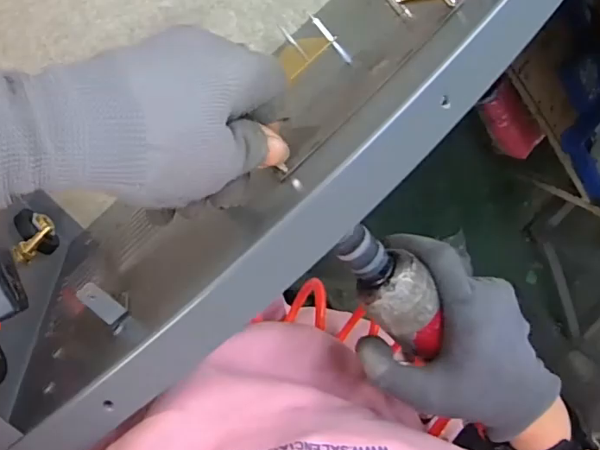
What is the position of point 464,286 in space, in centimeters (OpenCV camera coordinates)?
(9.2, 3.5, 28.3)

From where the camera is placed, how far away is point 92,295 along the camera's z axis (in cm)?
23.7

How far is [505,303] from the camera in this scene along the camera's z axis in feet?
0.975

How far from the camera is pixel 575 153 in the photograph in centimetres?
118.3

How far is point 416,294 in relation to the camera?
27.7 cm

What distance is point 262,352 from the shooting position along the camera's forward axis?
338mm

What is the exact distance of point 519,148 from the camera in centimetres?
132.5

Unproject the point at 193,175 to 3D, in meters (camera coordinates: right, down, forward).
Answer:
(-0.037, -0.017, 0.182)

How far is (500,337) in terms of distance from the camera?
0.933 feet

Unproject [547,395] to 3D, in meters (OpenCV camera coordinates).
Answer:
(0.159, 0.108, 0.297)

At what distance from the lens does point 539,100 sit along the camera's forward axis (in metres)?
1.124

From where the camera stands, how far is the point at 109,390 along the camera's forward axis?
0.706 feet
